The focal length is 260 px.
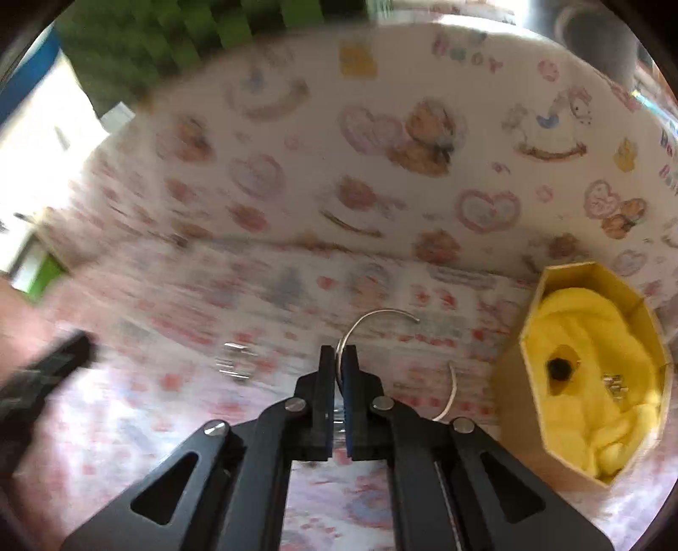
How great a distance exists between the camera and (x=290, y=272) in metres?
0.174

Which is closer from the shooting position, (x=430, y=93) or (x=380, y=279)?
(x=430, y=93)

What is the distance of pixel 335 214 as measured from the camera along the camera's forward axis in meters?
0.153

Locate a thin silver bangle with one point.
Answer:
(360, 321)

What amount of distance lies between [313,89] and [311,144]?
0.100ft

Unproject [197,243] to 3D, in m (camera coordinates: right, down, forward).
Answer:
(-0.126, -0.039, 0.208)

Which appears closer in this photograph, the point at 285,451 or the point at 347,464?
the point at 285,451

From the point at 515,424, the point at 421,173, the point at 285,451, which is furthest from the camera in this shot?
the point at 421,173

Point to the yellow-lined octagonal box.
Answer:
[593, 381]

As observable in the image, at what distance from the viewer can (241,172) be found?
0.140 m

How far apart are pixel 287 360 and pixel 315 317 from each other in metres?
0.030

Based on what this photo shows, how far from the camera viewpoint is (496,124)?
78 millimetres

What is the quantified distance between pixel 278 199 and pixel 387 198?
68 millimetres

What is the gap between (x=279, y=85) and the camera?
3.53 inches

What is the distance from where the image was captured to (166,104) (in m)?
0.100

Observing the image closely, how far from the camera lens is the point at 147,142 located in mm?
125

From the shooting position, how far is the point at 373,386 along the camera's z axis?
0.090 meters

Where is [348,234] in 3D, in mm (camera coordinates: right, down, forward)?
(7, -33, 165)

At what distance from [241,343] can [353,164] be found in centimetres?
12.0
